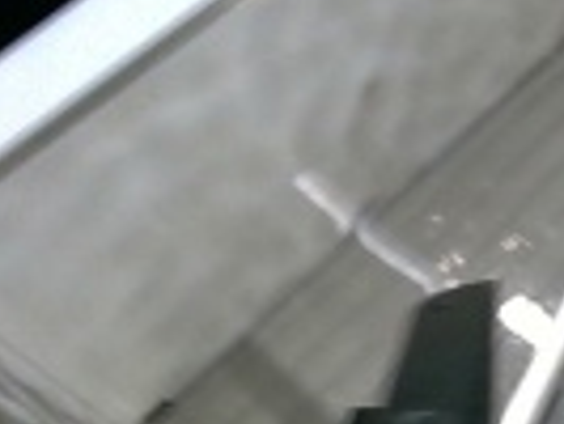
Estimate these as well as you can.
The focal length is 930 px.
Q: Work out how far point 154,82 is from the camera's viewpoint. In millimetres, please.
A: It's 182 mm away.
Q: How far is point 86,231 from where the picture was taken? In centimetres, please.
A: Point 86,231 sits about 18.9 cm away.
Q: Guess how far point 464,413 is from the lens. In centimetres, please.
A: Point 464,413 sits about 7.7 cm away.
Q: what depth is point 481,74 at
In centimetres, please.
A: Roughly 23.0 cm.
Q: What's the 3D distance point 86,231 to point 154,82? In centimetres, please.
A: ~3.1 cm
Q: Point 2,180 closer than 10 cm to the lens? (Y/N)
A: N
